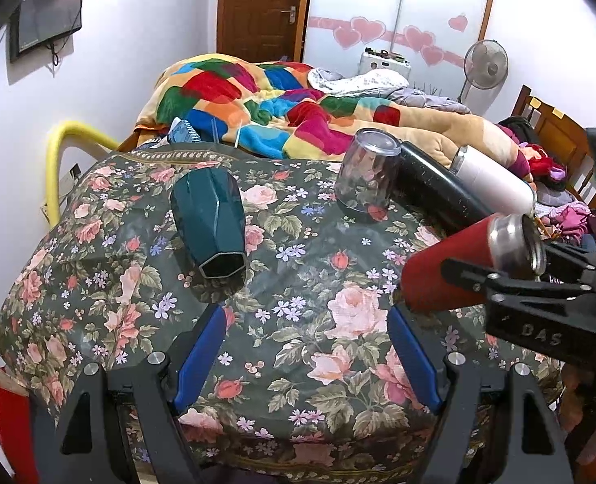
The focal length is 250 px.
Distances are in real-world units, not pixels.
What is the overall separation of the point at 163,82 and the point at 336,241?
801 mm

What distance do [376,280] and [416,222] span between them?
0.359ft

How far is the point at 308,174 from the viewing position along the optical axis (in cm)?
32.7

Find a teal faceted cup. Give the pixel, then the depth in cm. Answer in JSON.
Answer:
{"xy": [211, 224], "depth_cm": 19.5}

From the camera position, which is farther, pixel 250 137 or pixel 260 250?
pixel 250 137

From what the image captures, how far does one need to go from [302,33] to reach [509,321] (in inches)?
84.94

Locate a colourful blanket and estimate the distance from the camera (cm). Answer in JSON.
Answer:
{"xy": [266, 98], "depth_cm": 75.2}

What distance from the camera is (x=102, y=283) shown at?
25.1 centimetres

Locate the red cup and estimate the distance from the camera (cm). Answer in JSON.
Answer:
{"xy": [432, 280], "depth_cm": 17.2}

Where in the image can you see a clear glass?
(366, 171)

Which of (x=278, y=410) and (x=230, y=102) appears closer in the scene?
(x=278, y=410)

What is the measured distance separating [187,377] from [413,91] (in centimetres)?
95.7

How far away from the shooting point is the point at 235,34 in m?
1.893

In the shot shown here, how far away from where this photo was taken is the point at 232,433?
0.484 feet

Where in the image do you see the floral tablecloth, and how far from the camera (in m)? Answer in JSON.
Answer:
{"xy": [306, 305], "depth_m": 0.217}

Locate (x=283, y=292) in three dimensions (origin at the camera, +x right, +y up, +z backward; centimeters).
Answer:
(-1.3, -4.5, -22.4)

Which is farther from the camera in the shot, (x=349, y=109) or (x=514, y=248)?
(x=349, y=109)

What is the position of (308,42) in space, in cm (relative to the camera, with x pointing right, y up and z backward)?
(6.5, 160.8, -153.9)

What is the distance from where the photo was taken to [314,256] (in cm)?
24.9

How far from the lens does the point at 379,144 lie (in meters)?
0.245

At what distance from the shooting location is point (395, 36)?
1382 millimetres

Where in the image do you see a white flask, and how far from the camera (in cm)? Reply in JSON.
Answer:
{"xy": [494, 179], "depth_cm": 25.3}

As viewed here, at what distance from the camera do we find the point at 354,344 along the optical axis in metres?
0.196
